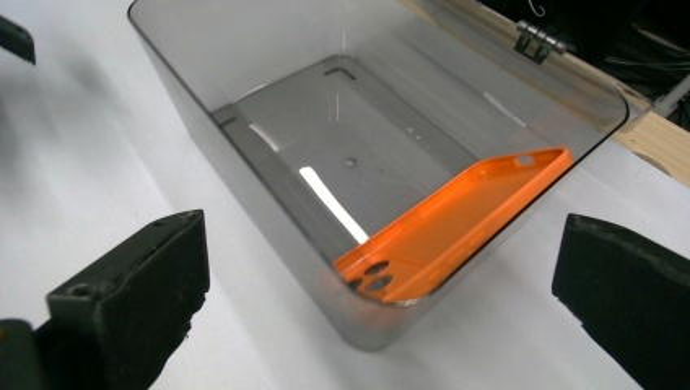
<question>Is the point at (469, 104) nearer to the camera than the point at (121, 267), or the other way round?</question>
<answer>the point at (121, 267)</answer>
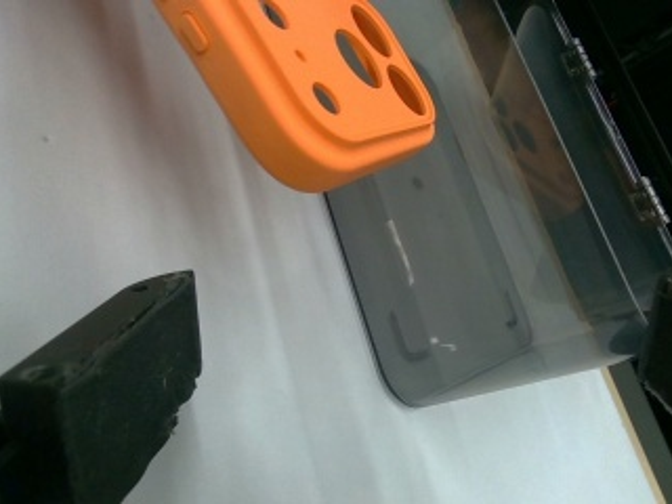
<question>Is the point at (507, 425) nearer to the camera than the point at (206, 284), or the other way round?</question>
<answer>the point at (206, 284)</answer>
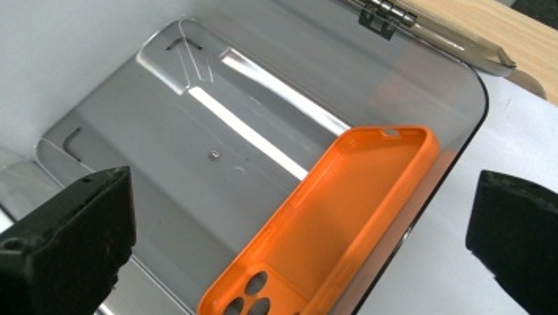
<question>Is the point at (118, 149) nearer to the camera than the point at (503, 314), or the other way round?</question>
<answer>the point at (503, 314)</answer>
